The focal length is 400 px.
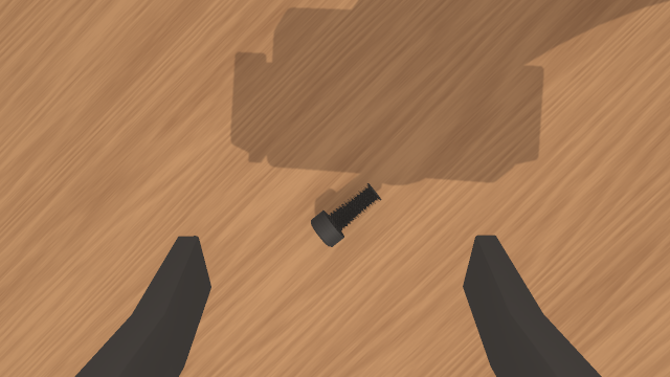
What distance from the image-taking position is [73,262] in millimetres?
197

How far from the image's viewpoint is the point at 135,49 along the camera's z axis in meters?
0.199

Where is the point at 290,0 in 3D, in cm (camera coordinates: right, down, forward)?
(-2.2, -9.1, 19.2)

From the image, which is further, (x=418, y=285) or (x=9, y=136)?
(x=9, y=136)

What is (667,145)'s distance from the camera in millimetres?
173

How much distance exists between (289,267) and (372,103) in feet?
0.284

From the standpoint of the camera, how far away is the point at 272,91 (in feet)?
0.627

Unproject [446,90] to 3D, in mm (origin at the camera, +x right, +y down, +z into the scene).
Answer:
(51, -45, 183)

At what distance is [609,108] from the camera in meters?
0.176

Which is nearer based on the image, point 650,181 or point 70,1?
point 650,181

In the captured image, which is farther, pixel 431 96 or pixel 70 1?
pixel 70 1

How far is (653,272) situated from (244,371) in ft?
0.614

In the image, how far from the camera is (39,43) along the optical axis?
204 millimetres

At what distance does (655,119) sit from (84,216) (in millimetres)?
270

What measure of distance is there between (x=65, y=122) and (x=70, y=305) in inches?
3.61

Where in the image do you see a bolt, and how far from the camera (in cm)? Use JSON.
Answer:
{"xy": [342, 217], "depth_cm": 17.3}

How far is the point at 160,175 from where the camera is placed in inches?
7.66

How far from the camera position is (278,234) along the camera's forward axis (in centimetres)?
18.8
